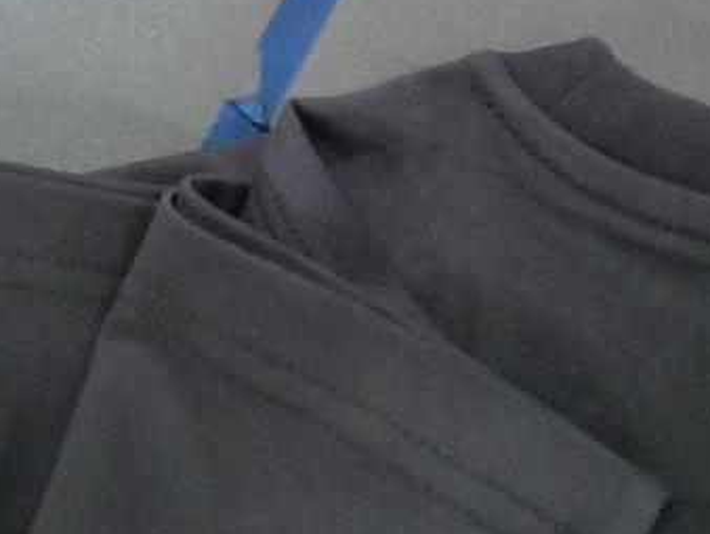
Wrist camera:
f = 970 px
The scene depth at the surface at (143,387) is 6.8 in.
The scene depth at the surface at (597,217) is 7.2 in.
The scene depth at the surface at (339,526) is 6.7 in.
The scene depth at the surface at (57,354) is 7.0 in.
The scene depth at the surface at (45,28) is 7.5 in.
The scene depth at the surface at (475,482) is 6.7 in.
The surface at (160,389) lies at roughly 6.8 in from the camera.
Measured point to point, the surface at (160,389) and the surface at (339,526) are 1.5 in apart.
